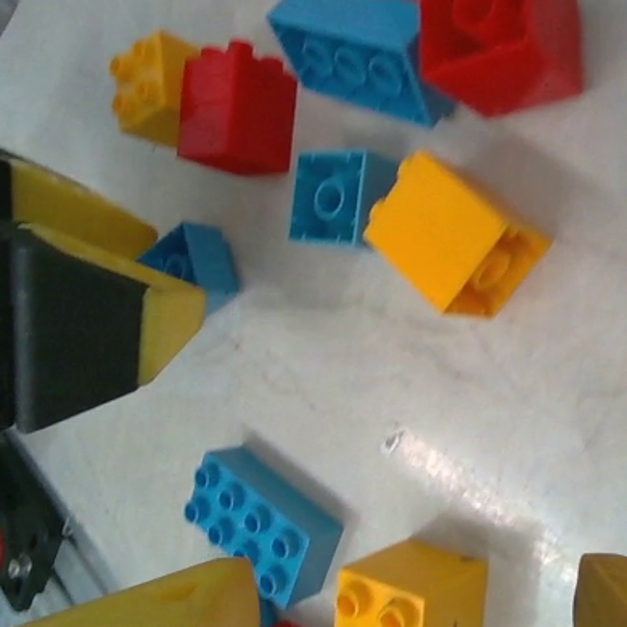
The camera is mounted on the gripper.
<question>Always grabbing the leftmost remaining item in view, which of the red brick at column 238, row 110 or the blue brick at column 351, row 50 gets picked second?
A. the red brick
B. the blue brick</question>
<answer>B</answer>
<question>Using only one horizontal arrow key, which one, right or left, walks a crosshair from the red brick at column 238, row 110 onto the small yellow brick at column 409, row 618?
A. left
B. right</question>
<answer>B</answer>
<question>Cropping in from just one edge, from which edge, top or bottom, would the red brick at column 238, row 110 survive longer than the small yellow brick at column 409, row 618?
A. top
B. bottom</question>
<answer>B</answer>
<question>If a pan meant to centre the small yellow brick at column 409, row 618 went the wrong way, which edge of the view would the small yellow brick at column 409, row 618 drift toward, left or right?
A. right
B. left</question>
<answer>A</answer>
